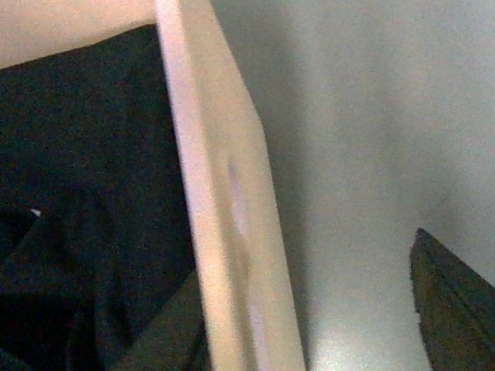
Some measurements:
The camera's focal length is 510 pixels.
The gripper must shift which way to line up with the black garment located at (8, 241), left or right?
Left.
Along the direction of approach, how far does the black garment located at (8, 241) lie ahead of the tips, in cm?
Approximately 11.1 cm.
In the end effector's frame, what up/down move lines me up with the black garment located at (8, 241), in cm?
10.1 cm down.
